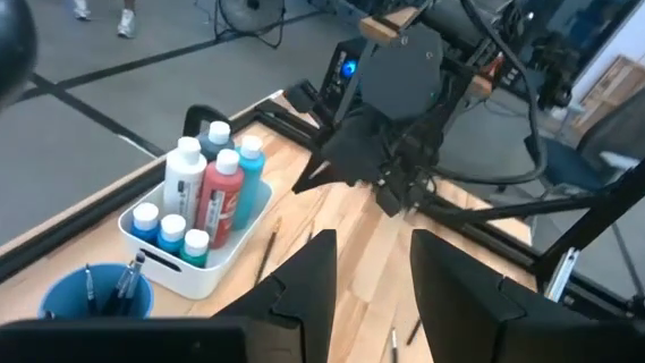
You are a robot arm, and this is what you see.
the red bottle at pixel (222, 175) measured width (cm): 4.7
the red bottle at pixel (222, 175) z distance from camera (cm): 47.8
